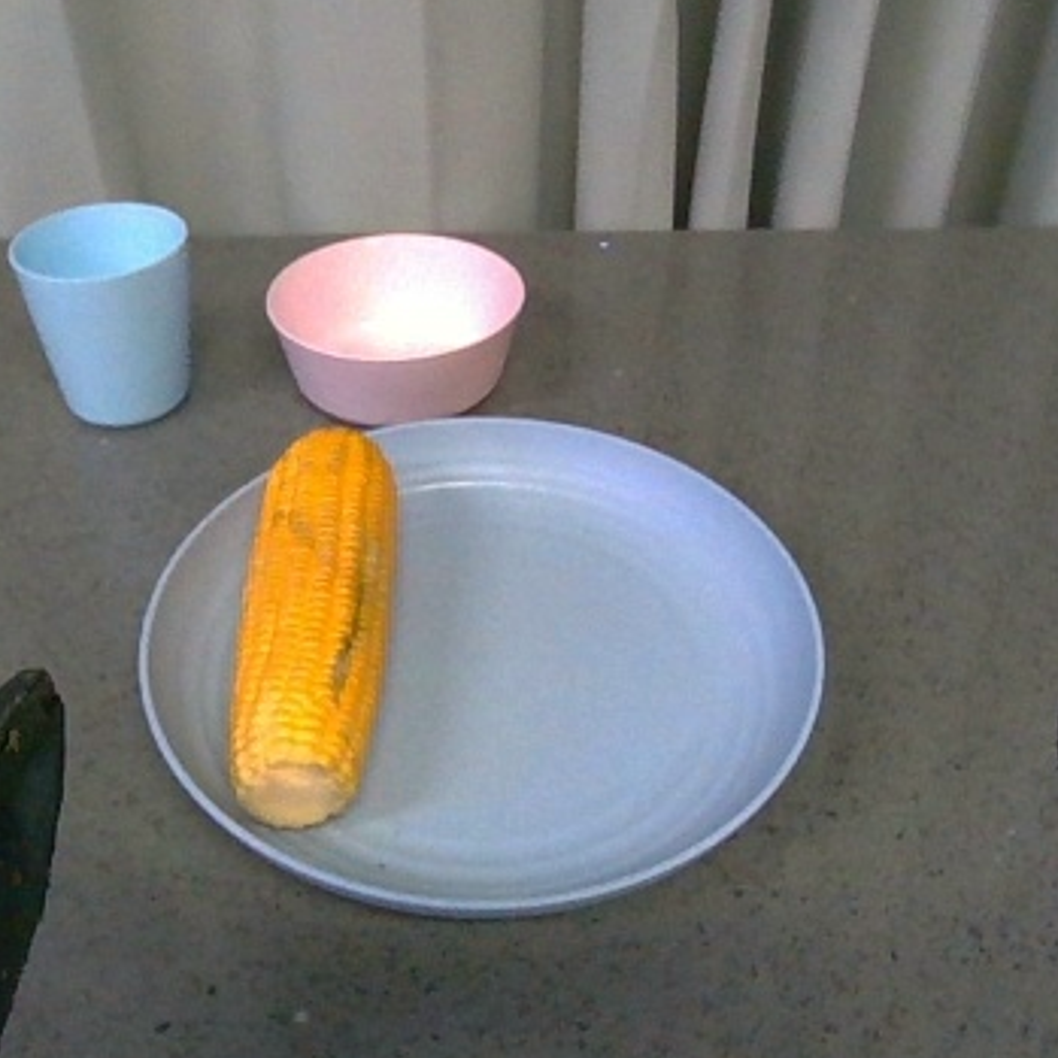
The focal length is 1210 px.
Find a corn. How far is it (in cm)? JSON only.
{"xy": [313, 641], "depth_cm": 36.7}
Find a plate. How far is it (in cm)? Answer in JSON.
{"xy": [601, 683], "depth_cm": 40.6}
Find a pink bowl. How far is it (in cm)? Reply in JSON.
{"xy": [392, 322], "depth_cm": 60.2}
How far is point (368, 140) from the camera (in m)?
0.681
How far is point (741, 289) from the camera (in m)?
0.655
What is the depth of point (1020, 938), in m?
0.332
